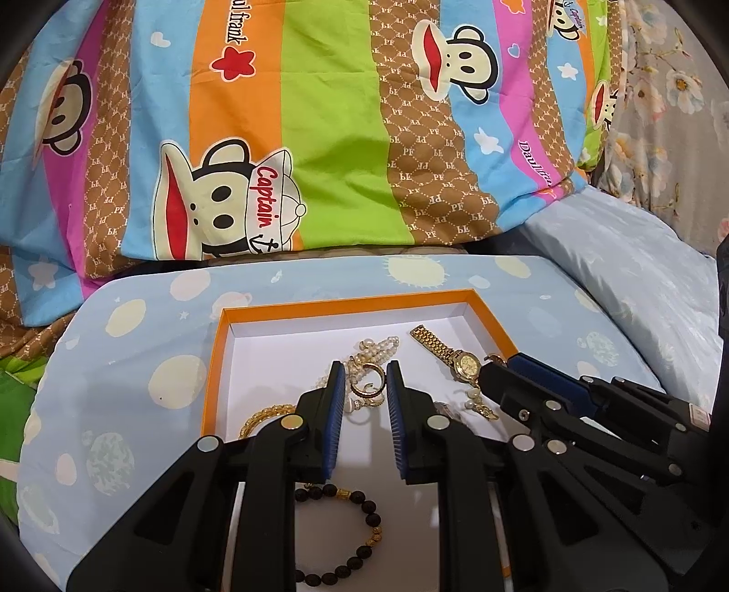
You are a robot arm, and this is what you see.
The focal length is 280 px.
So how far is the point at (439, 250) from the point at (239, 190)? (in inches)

11.3 inches

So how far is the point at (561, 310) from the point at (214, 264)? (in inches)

16.7 inches

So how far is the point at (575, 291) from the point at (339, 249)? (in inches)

12.7 inches

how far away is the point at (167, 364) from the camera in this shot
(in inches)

6.9 inches

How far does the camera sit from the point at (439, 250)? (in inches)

15.4 inches

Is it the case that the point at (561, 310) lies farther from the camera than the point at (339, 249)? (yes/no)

no

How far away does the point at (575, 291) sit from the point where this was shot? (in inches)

11.5 inches

